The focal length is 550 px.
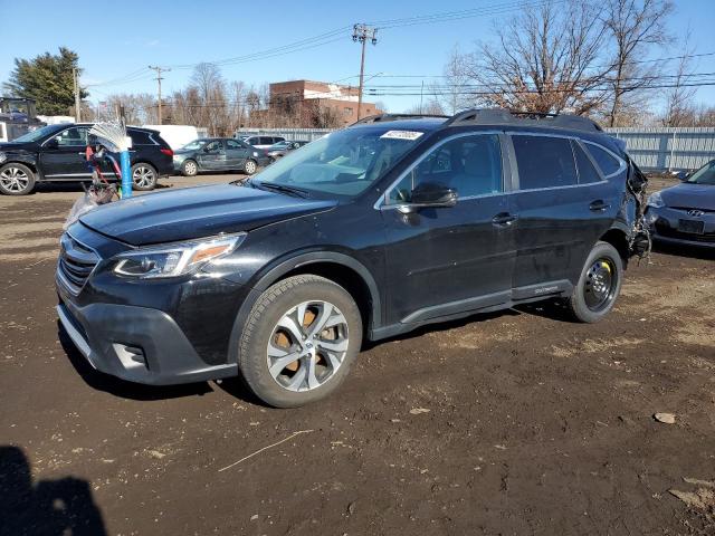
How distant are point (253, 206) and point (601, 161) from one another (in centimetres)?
341

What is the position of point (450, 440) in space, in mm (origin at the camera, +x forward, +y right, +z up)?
(3133, 528, -977)

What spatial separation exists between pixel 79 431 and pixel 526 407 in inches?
106

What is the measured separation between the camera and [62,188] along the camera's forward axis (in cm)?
1616

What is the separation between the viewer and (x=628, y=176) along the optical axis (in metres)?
5.40

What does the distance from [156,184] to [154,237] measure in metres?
15.1

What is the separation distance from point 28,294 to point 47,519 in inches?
151

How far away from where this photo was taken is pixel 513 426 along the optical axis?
331 cm

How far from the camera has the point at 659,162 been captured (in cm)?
2770

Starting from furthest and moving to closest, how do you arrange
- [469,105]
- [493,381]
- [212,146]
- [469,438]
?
1. [469,105]
2. [212,146]
3. [493,381]
4. [469,438]

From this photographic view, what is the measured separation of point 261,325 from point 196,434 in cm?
72

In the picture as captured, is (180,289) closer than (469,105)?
Yes

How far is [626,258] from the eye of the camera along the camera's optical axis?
18.1 ft

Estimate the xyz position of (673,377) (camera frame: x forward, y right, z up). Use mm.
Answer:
(4094, 2335, -814)

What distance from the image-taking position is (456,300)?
13.2 ft

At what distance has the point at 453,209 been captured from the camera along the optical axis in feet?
12.8

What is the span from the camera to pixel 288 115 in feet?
231

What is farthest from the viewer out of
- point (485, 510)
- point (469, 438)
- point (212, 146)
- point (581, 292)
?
point (212, 146)

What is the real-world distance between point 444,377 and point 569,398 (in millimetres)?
840

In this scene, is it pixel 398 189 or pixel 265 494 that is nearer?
pixel 265 494

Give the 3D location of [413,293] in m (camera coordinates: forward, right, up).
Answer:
(3.77, 0.38, -0.17)

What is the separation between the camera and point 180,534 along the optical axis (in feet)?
7.69

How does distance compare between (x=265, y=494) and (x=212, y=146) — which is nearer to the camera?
(x=265, y=494)
